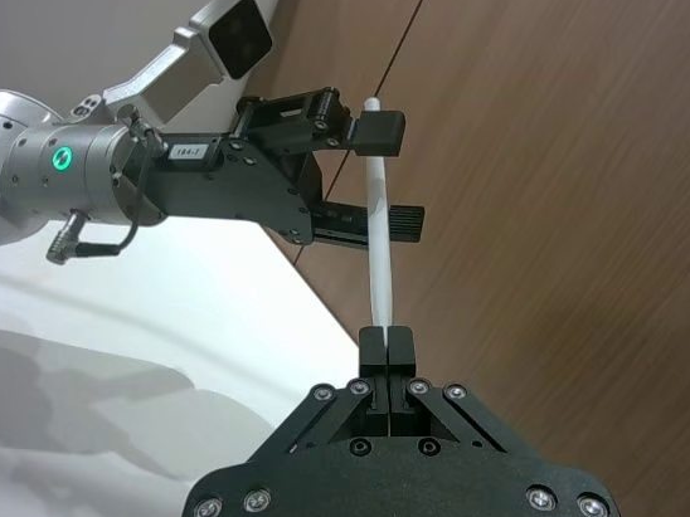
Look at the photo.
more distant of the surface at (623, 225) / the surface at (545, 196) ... The surface at (545, 196)
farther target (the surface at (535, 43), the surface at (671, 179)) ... The surface at (535, 43)
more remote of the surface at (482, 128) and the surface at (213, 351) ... The surface at (482, 128)
